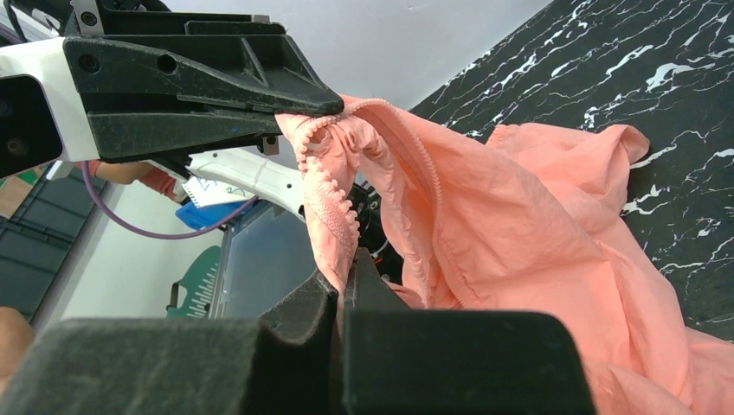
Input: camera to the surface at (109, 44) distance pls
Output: 15.6 cm or so.
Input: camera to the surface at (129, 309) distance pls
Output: 207.5 cm or so.
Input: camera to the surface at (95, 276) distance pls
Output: 203.7 cm or so.
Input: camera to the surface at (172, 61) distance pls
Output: 16.3 cm or so.
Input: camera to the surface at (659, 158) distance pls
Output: 37.3 cm or so.
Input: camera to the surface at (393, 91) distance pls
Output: 75.5 cm or so.
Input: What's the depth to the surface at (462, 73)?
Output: 66.4 cm from the camera.
